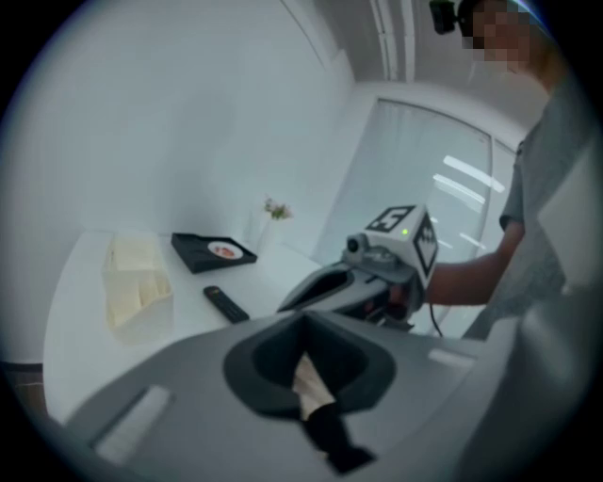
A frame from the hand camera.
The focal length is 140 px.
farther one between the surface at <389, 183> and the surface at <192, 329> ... surface at <389, 183>
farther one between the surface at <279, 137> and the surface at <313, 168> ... surface at <313, 168>
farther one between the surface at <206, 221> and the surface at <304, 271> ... surface at <304, 271>
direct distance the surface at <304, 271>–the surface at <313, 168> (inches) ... 32.1
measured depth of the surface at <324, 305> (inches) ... 4.2
